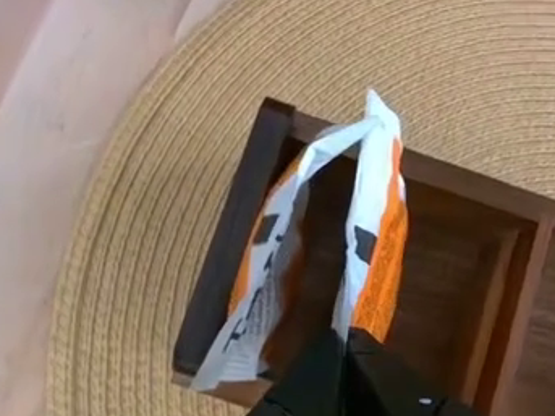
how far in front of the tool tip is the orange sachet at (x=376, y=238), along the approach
17 mm
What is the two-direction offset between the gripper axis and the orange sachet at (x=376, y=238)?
Right by 6 mm; up by 21 mm
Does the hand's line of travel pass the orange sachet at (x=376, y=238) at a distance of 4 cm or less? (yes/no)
Yes
